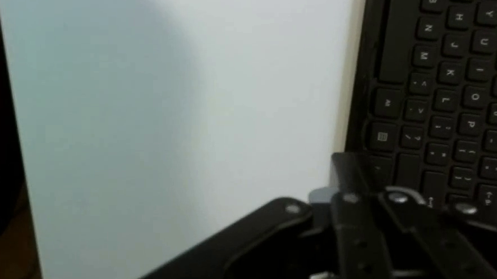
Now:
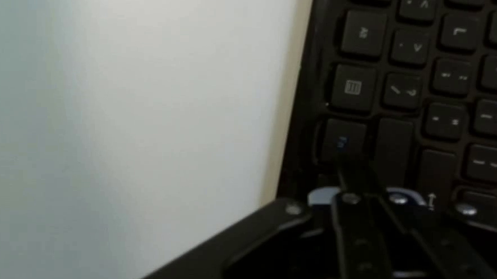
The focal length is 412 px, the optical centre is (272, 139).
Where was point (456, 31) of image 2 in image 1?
[444, 98]
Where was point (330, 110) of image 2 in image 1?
[368, 150]
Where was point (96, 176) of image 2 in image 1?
[225, 196]
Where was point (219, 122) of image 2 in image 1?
[298, 158]
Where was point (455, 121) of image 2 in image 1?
[444, 154]
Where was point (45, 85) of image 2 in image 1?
[189, 142]
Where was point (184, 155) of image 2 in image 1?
[278, 180]
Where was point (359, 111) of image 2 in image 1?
[387, 151]
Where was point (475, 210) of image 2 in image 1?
on the gripper
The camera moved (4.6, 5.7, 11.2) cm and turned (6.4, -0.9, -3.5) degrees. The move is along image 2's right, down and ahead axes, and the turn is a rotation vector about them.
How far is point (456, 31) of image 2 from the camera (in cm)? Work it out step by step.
Same point in image 1: (444, 98)
Lens distortion: small
With the camera's turn undone = (444, 98) rotated by (-6.4, 0.9, 3.5) degrees = (452, 155)
Disparity in y = 155 - 31 = 124 px
Pixels from centre = 155 - 139 = 16 px
Depth = (focal length * move down - pixels from centre * move ahead) / disparity = (412 * 5.7 - 16 * 11.2) / 124 = (2348.4 - 179.2) / 124 = 2169.2 / 124 = 17.5 cm
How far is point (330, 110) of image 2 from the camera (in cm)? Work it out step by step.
Same point in image 1: (368, 150)
Lens distortion: small
With the camera's turn undone = (368, 150) rotated by (-6.4, 0.9, 3.5) degrees = (374, 203)
Disparity in y = 203 - 110 = 93 px
Pixels from centre = 203 - 139 = 64 px
Depth = (focal length * move down - pixels from centre * move ahead) / disparity = (412 * 5.7 - 64 * 11.2) / 93 = (2348.4 - 716.8) / 93 = 1631.6 / 93 = 17.5 cm
